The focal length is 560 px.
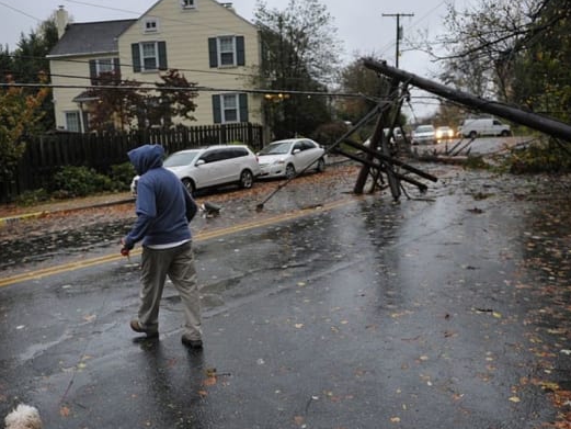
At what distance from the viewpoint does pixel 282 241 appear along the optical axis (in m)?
10.1

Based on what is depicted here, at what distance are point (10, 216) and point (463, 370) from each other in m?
14.5

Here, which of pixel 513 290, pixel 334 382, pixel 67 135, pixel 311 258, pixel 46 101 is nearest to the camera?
pixel 334 382

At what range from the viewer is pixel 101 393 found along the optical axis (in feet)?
14.1

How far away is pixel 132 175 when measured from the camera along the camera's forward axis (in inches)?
849

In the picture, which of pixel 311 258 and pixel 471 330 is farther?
pixel 311 258

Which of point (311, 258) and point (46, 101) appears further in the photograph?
point (46, 101)

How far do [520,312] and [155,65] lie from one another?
3053cm

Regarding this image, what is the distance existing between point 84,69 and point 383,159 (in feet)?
89.7

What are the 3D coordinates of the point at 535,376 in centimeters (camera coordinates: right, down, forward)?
(196, 127, 447)

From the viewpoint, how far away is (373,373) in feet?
14.9

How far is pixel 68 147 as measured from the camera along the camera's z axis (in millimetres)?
20766

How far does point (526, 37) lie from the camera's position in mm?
12541

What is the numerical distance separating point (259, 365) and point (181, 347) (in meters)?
0.89

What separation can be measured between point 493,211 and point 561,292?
683 centimetres

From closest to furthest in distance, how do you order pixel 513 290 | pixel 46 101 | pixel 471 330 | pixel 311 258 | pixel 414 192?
pixel 471 330 → pixel 513 290 → pixel 311 258 → pixel 414 192 → pixel 46 101

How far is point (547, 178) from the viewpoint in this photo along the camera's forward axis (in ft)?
65.9

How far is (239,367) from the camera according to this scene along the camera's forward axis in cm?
474

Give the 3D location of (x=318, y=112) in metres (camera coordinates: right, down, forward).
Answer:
(2.05, -6.41, 35.36)

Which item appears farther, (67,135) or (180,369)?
(67,135)

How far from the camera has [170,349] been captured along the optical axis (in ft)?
16.9

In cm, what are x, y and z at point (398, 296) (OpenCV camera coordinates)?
(132, 96, 663)

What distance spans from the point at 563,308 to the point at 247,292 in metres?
3.56
